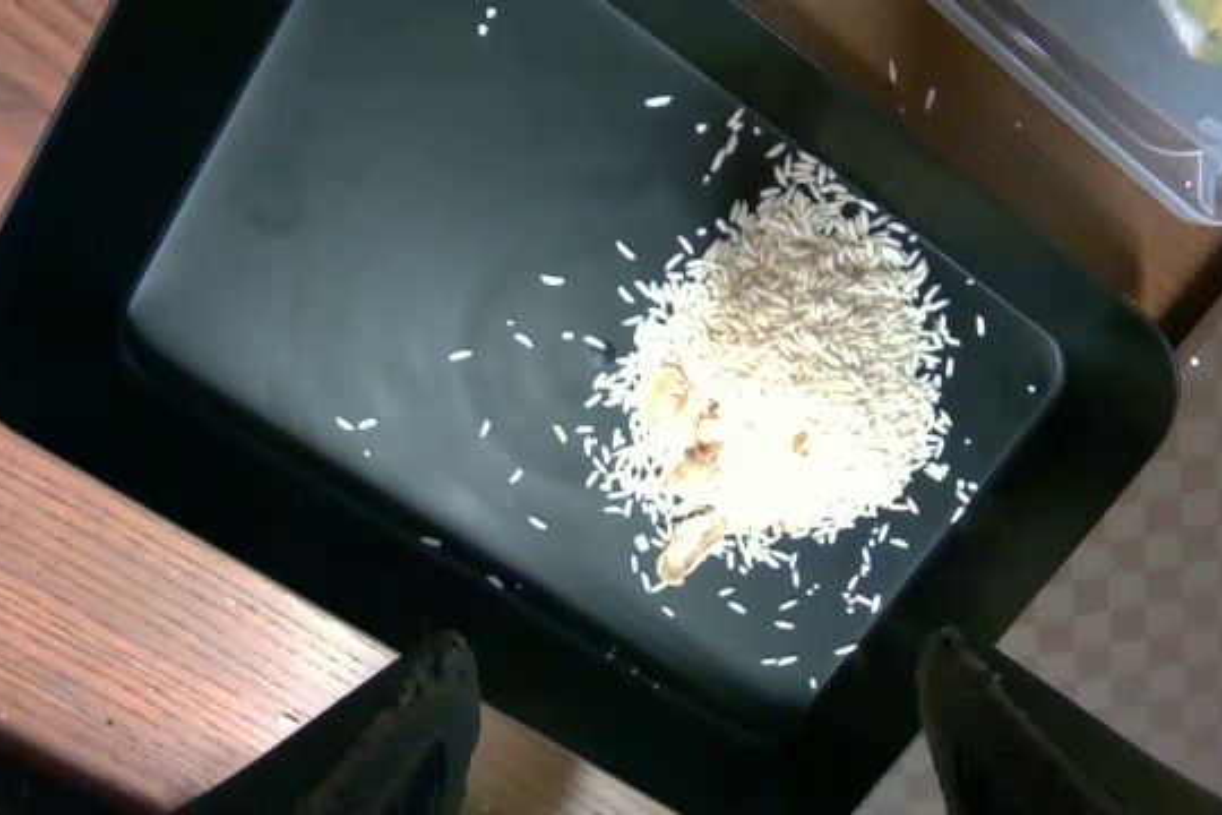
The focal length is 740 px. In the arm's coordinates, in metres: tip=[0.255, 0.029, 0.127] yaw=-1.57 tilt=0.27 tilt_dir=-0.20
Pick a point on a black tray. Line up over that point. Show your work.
Black tray: pixel (136, 404)
Spot straight below the gripper: (667, 438)
Error right in the picture ≈ -0.157 m
Error up in the picture ≈ 0.011 m
Picture right, in the arm's axes = (cos(yaw), sin(yaw)) = (cos(-1.57), sin(-1.57)) = (0.001, -1.000)
Picture up, in the arm's axes = (-sin(yaw), cos(yaw)) = (1.000, 0.001)
Move = error right × picture right + error up × picture up = -0.157 × (0.001, -1.000) + 0.011 × (1.000, 0.001) = (0.011, 0.157) m
Goal = tip + move = (0.255, 0.029) + (0.011, 0.157) = (0.266, 0.186) m
Distance to move = √(0.011² + 0.157²) = 0.157 m
Lined up to begin with (within 0.02 m)? 0.157 ≥ 0.02, so no
